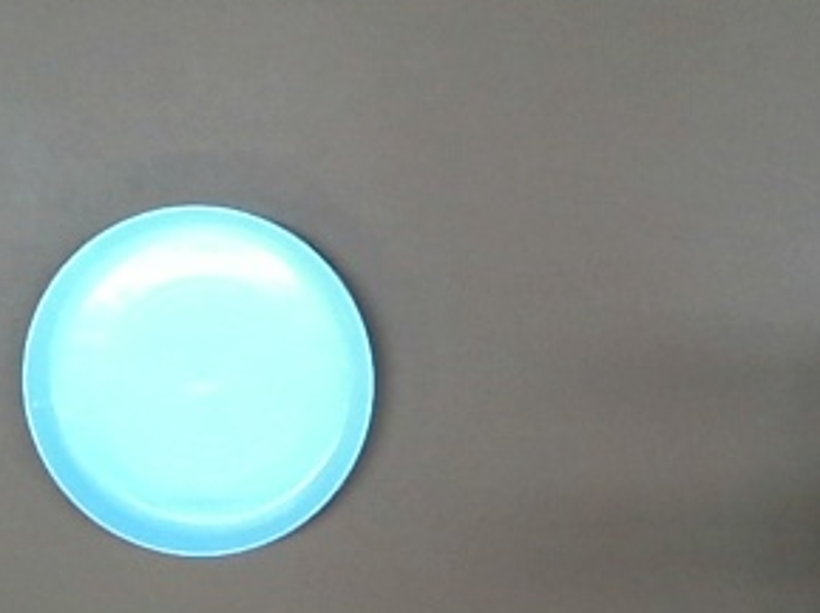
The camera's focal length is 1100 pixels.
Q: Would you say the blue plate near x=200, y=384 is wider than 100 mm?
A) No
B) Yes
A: B
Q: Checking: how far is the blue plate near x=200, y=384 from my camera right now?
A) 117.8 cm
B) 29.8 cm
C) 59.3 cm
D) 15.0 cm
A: C
